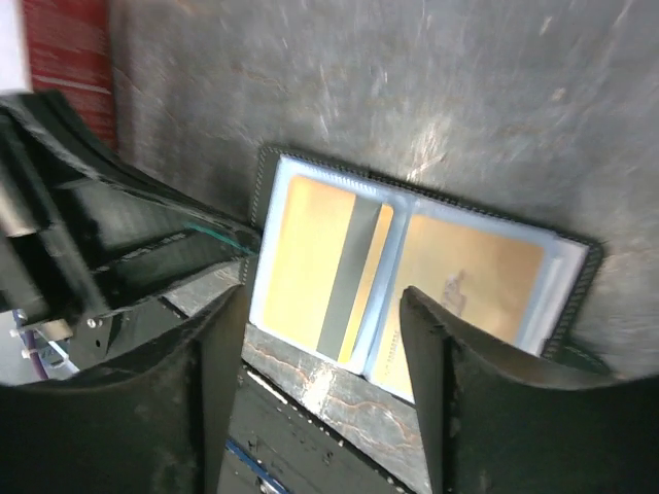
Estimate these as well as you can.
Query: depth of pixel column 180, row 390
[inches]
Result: I'd estimate 3.3 in.
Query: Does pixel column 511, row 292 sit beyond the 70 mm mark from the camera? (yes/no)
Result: Yes.
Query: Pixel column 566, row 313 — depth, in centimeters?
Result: Roughly 16.1 cm.
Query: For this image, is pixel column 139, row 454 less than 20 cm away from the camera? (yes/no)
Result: Yes.
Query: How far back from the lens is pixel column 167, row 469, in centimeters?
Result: I'd estimate 7.7 cm.
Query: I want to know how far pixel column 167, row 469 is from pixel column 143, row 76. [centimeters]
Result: Roughly 24.8 cm in a straight line.
